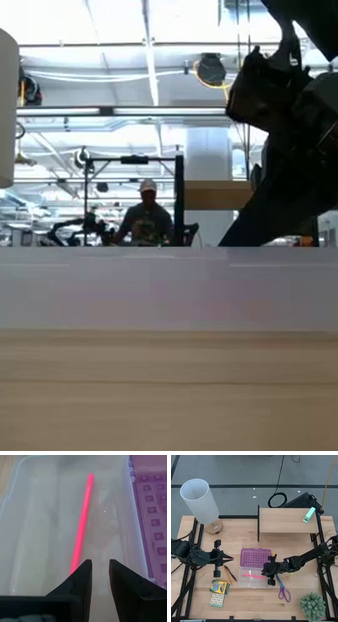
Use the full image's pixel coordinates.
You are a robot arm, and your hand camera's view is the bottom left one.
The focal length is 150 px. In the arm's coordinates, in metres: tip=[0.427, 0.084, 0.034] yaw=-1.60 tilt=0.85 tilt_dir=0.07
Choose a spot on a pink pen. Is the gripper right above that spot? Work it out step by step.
Pink pen: pixel (81, 524)
Going straight down, the gripper lands at: (101, 577)
Error right in the picture ≈ -0.021 m
Error up in the picture ≈ 0.059 m
Picture right, in the arm's axes = (cos(yaw), sin(yaw)) = (cos(-1.60), sin(-1.60)) = (-0.029, -1.000)
Picture up, in the arm's axes = (-sin(yaw), cos(yaw)) = (1.000, -0.029)
Move = error right × picture right + error up × picture up = -0.021 × (-0.029, -1.000) + 0.059 × (1.000, -0.029) = (0.060, 0.019) m
Target = tip + move = (0.427, 0.084) + (0.060, 0.019) = (0.487, 0.103) m
Distance to move = √(0.060² + 0.019²) = 0.063 m
Lined up (within 0.02 m)? 0.063 ≥ 0.02, so no
